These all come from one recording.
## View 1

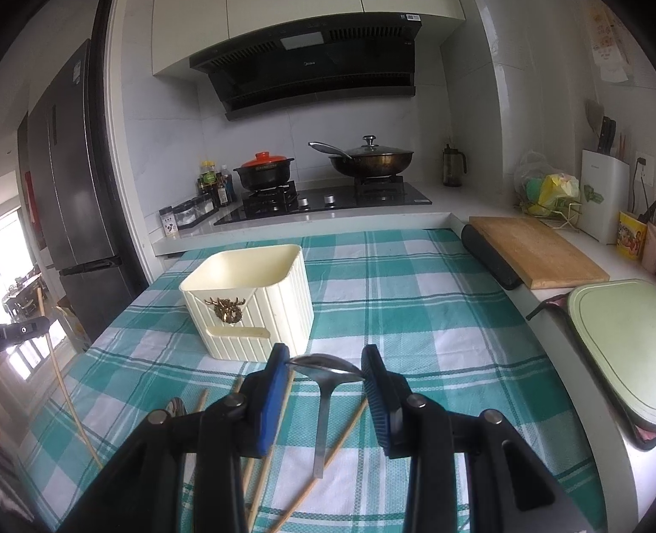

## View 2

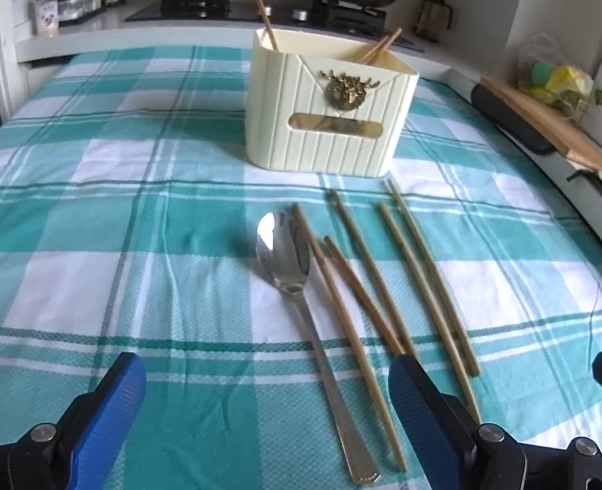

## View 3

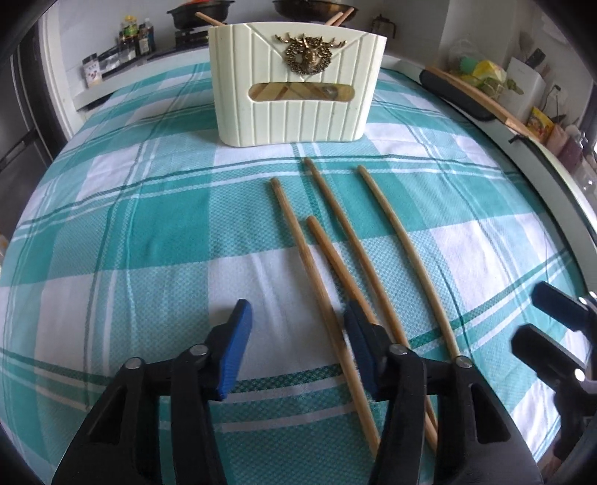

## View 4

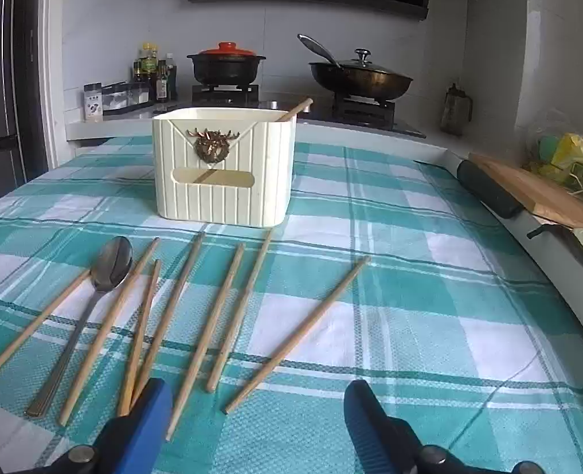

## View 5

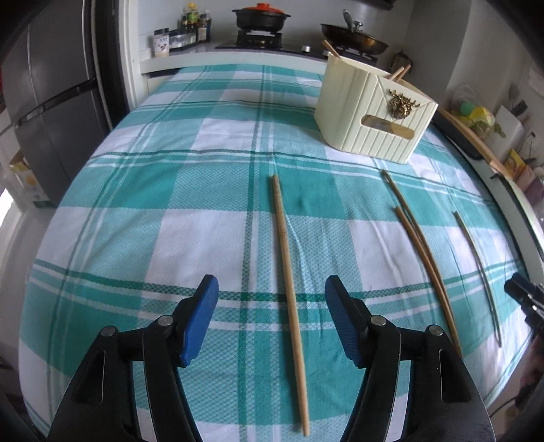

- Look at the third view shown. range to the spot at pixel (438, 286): 5.5 inches.
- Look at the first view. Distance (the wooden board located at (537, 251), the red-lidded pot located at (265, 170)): 35.2 inches.
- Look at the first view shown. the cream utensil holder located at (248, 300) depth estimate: 11.6 inches.
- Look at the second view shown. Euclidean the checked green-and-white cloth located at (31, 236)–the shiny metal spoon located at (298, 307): 9.0 inches.
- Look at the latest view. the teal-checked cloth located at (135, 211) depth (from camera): 6.9 inches.
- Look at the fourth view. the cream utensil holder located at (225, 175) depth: 15.2 inches.
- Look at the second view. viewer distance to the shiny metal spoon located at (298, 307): 9.8 inches.
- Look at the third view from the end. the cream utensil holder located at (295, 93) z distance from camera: 6.8 inches.
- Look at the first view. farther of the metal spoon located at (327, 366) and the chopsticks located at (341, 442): The chopsticks.
